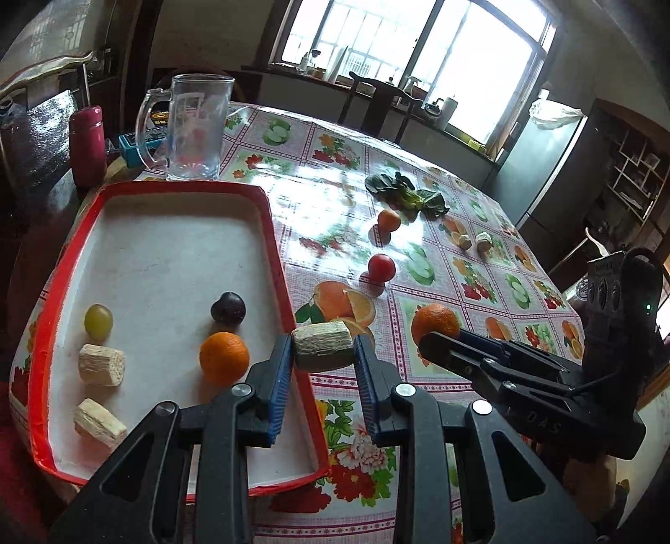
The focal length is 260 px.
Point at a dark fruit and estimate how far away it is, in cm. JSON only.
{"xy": [229, 310], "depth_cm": 18.5}
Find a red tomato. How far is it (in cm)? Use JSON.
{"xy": [380, 265], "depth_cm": 28.2}
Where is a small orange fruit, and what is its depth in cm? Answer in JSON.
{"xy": [224, 354], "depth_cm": 15.1}
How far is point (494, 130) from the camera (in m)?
1.401
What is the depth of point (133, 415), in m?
0.121
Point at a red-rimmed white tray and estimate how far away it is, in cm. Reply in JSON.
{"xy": [154, 252], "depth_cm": 21.7}
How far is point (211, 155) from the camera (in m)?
0.293
